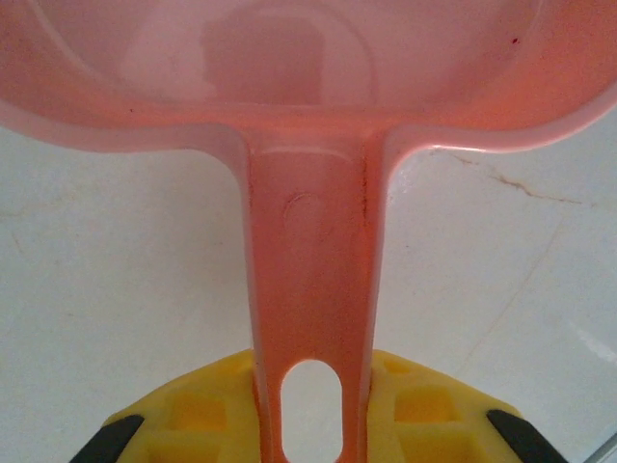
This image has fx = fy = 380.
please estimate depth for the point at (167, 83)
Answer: Maybe 9.1 centimetres.
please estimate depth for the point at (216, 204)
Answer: Maybe 10.2 centimetres.
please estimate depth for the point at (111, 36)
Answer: Maybe 8.6 centimetres.
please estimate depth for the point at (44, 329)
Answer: Maybe 10.8 centimetres.
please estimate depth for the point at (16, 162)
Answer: Maybe 9.1 centimetres.
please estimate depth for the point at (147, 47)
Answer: Maybe 8.8 centimetres.
